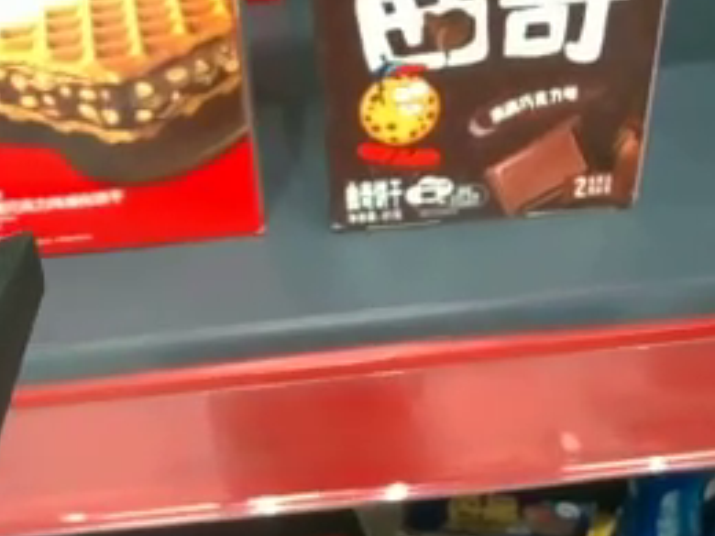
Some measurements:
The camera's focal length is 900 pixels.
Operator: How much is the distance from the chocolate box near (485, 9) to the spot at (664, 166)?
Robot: about 9.6 cm
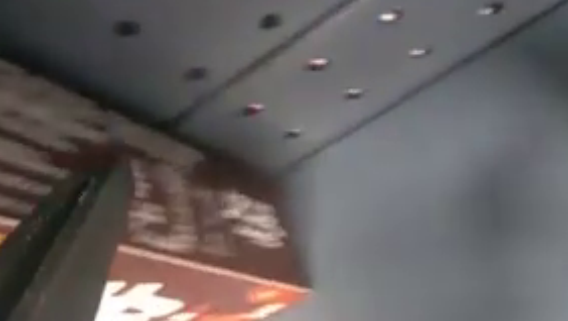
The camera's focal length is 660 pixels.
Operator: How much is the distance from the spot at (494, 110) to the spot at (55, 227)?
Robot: about 14.4 cm
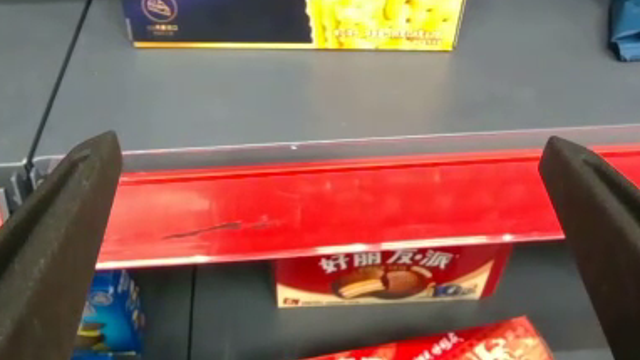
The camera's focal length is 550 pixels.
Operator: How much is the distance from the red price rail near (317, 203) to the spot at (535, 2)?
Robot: about 20.2 cm
